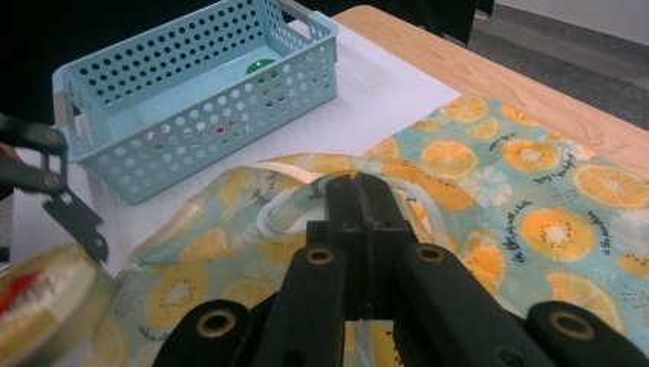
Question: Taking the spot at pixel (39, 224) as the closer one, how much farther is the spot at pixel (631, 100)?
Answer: 81.1 centimeters

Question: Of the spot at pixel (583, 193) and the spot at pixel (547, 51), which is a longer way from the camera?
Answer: the spot at pixel (547, 51)

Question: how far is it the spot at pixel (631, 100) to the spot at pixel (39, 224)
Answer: 165.2 centimeters

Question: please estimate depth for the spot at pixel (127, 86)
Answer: 45.8 centimeters

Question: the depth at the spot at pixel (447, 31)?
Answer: 137.8 centimeters

